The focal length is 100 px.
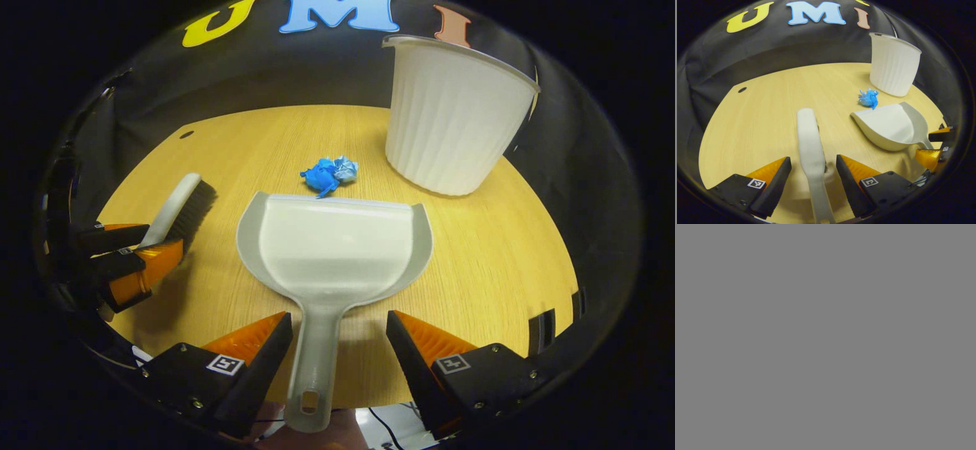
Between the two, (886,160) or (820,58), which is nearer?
(886,160)

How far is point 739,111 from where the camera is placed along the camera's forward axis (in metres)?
0.266

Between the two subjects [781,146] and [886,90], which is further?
[886,90]

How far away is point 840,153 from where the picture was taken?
7.48 inches

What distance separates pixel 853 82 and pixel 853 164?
0.382m

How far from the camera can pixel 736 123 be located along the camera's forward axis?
22.4 centimetres

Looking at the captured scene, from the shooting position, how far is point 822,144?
0.204 m

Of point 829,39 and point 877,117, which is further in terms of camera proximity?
point 829,39

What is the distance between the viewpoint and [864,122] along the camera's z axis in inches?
8.17

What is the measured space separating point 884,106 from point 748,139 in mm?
423

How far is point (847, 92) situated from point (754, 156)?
366 millimetres

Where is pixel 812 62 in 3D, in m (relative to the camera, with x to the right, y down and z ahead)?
(-0.077, -0.357, 0.558)

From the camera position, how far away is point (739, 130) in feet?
0.679

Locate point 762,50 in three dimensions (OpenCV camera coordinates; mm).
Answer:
(-343, -410, 372)

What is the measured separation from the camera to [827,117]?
263 millimetres

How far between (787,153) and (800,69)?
52.3 centimetres

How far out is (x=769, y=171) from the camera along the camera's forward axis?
0.283ft

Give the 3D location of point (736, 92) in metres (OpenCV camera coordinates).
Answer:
(-0.491, -0.129, 0.370)

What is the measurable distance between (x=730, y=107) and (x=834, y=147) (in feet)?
1.471

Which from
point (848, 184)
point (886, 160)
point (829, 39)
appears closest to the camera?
point (848, 184)

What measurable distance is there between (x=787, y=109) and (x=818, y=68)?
38.5 centimetres

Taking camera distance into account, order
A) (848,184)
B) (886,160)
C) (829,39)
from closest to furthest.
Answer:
(848,184)
(886,160)
(829,39)

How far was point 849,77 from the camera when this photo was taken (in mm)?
448
